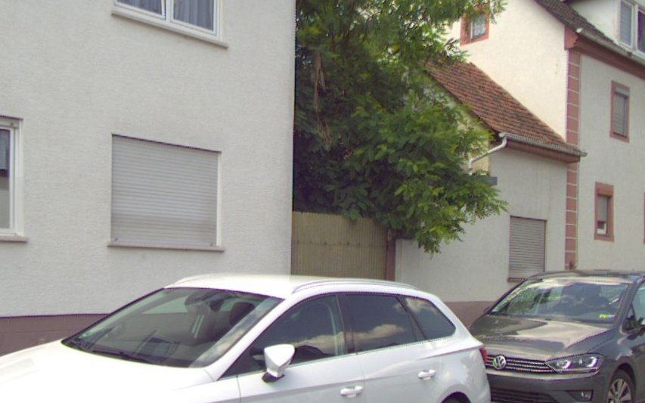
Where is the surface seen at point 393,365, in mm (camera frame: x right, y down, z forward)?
(453, 1039, 5005)

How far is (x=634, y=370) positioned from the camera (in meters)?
8.10

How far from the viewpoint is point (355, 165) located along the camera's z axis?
546 inches

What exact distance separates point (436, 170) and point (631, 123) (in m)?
11.4

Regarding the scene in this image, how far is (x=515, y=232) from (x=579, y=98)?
4.52 meters

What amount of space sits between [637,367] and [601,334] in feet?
2.04

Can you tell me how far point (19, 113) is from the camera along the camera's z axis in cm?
855

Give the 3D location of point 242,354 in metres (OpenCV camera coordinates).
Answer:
(-0.44, 0.80, 4.04)

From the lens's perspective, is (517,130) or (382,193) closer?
(382,193)

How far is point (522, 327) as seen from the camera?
27.1ft

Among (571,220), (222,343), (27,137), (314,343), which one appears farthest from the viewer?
(571,220)

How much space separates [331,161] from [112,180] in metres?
5.58

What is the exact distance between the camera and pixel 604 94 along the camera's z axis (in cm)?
2149

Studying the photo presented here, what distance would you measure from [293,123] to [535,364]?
595cm

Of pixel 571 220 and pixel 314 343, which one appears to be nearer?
pixel 314 343

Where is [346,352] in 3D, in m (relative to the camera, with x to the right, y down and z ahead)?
(0.14, 0.91, 4.72)

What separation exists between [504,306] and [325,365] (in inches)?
212

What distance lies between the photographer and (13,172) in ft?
28.0

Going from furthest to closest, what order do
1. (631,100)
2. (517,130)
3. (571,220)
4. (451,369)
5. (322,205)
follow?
(631,100) > (571,220) > (517,130) > (322,205) > (451,369)

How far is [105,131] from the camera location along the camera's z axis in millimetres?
9488

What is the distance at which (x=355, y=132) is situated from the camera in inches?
560

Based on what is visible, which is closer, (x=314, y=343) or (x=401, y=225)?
(x=314, y=343)

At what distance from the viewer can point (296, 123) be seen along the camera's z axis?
12.8m
